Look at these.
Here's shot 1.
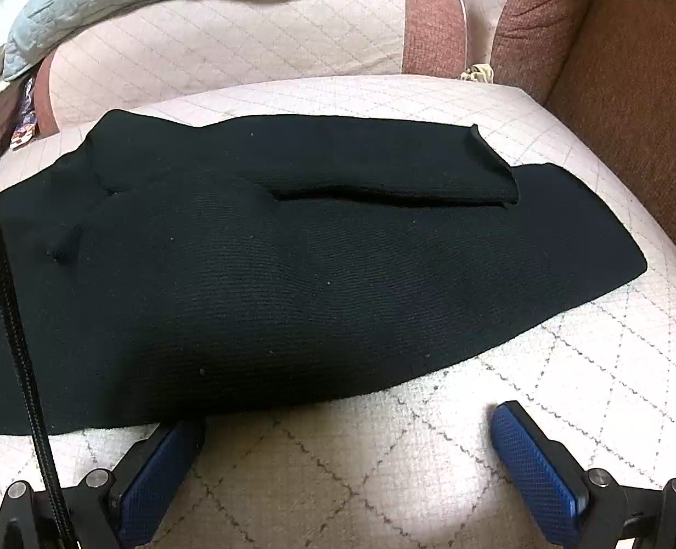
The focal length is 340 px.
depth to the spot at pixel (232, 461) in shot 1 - 8.8 cm
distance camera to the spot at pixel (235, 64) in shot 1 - 40.4 cm
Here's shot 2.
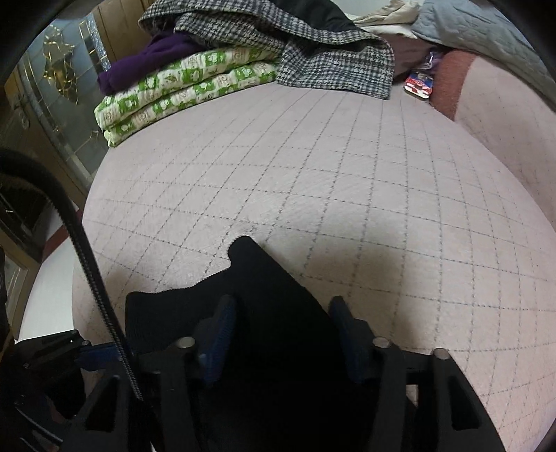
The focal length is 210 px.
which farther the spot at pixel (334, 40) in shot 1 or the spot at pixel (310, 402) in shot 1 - the spot at pixel (334, 40) in shot 1
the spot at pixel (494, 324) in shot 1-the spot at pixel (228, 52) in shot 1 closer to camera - the spot at pixel (494, 324) in shot 1
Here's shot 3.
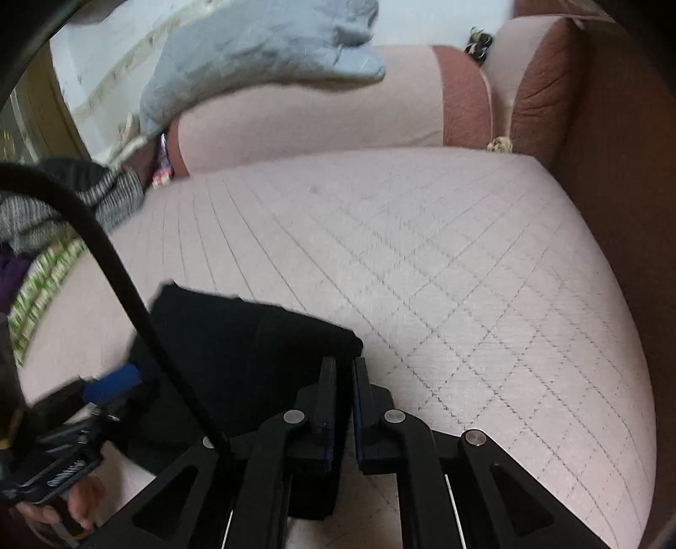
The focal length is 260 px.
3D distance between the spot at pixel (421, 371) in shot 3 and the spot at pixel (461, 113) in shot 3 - 42.4 cm
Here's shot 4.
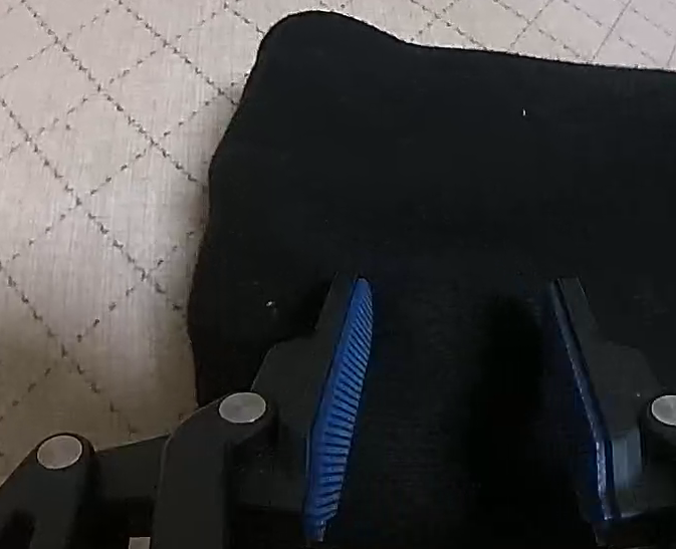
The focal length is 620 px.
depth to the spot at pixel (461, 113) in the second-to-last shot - 32.7 cm
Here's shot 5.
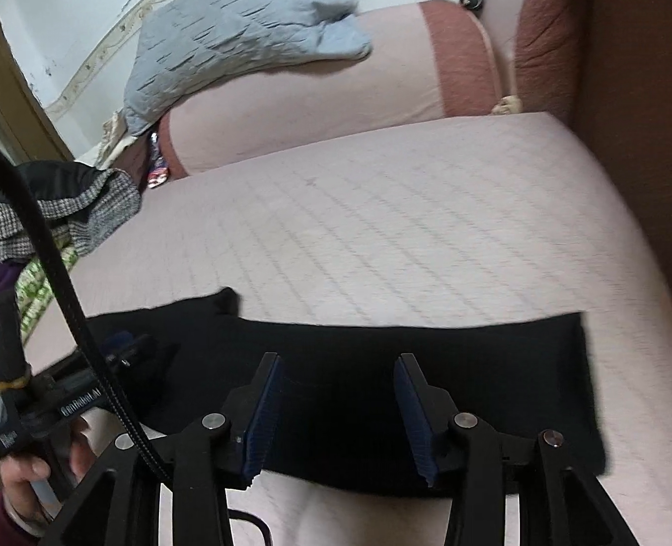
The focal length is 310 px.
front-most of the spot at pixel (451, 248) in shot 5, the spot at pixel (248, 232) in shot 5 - the spot at pixel (451, 248) in shot 5
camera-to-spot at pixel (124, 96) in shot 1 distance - 41.6 cm
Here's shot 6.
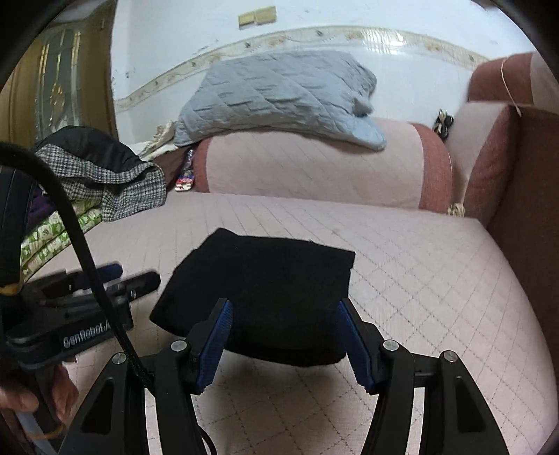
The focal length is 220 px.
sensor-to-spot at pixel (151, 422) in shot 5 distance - 19.3 cm
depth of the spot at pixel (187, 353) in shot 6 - 7.0 cm
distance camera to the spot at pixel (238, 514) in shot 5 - 13.3 cm
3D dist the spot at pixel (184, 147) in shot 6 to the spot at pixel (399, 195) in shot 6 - 67.1 cm
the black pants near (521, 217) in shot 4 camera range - 15.4 cm
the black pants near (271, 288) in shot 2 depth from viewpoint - 10.1 cm
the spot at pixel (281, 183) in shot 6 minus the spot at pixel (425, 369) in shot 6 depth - 47.3 cm
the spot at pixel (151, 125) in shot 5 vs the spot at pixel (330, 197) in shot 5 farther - the spot at pixel (151, 125) in shot 5
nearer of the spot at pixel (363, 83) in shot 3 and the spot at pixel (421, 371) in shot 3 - the spot at pixel (421, 371) in shot 3
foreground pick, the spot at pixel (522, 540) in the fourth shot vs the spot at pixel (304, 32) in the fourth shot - the spot at pixel (522, 540) in the fourth shot
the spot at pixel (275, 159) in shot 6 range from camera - 52.0 cm
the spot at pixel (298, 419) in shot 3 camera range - 7.4 cm
